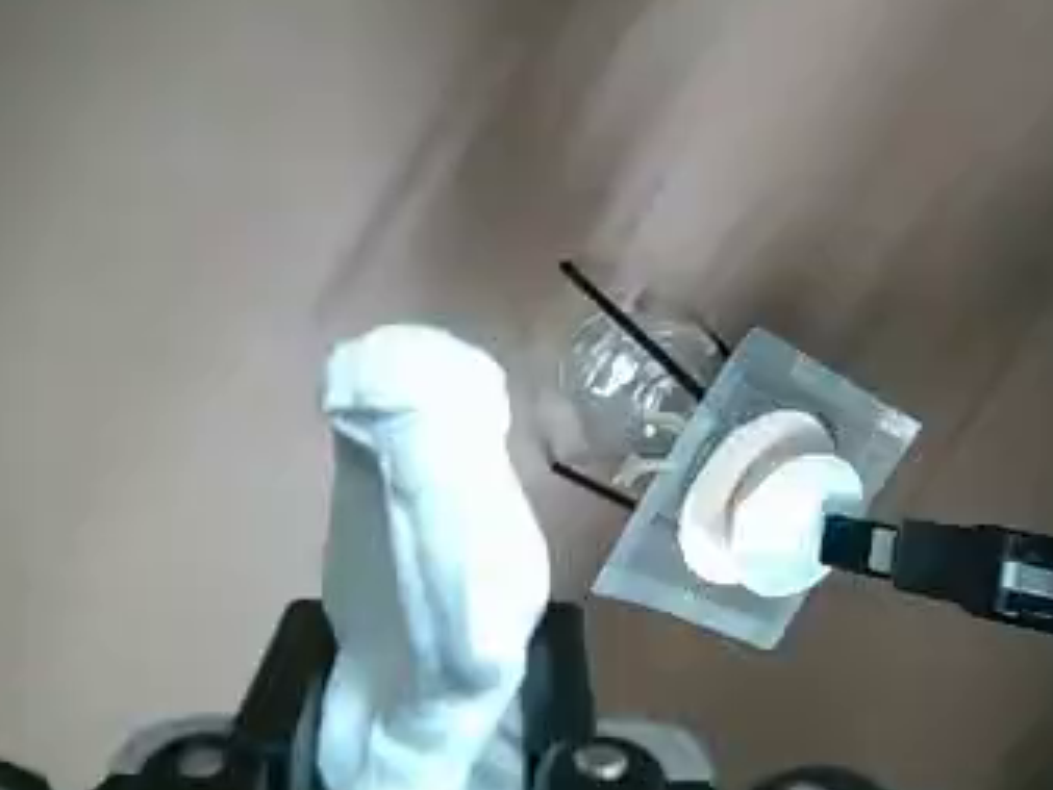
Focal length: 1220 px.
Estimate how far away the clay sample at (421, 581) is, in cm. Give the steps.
Real size ~ 2.7 cm
Edges: (323, 580), (548, 584)
Apparent size = sqrt((548 - 323)**2 + (584 - 580)**2) = 225 px
Depth = focal length * real size / apparent size = 1220 * 2.7 / 225 = 14.6 cm
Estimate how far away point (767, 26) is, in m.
0.571
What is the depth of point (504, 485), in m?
0.141
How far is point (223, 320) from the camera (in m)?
0.496
